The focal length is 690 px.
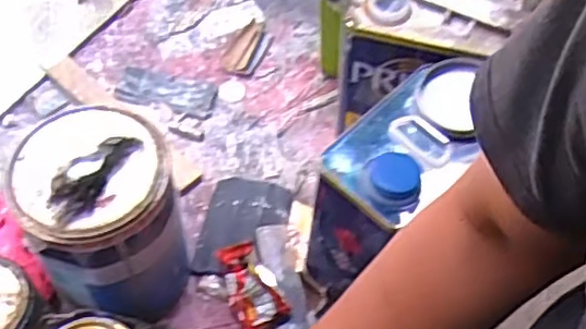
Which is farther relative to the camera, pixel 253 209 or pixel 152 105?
pixel 152 105

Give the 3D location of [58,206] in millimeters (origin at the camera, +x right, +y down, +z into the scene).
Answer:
(-220, 39, 620)

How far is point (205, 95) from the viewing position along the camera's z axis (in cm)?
98.5

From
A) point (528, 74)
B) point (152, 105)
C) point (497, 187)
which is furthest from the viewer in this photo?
point (152, 105)

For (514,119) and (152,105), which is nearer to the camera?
(514,119)

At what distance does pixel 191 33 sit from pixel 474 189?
0.686 meters

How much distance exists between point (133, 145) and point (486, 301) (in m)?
0.363

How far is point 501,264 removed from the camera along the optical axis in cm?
46.1

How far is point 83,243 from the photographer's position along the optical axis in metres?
0.615

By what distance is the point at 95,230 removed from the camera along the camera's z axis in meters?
0.614

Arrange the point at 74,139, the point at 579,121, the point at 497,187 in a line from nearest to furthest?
1. the point at 579,121
2. the point at 497,187
3. the point at 74,139

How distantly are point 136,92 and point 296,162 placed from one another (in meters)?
0.256

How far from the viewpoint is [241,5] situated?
1097 millimetres

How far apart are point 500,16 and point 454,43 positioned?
0.054 metres

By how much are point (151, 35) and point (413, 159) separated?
564 mm

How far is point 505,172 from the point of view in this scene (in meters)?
0.393

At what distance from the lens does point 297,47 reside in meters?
1.056

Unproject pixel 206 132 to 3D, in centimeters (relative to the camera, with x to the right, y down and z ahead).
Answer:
(-12.2, -4.5, 95.3)

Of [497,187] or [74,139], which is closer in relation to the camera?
[497,187]

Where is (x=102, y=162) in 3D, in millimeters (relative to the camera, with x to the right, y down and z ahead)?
(-187, -2, 656)

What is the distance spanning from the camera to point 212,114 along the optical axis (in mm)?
965

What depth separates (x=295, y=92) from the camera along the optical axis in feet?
3.284

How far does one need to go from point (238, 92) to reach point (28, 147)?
0.387m
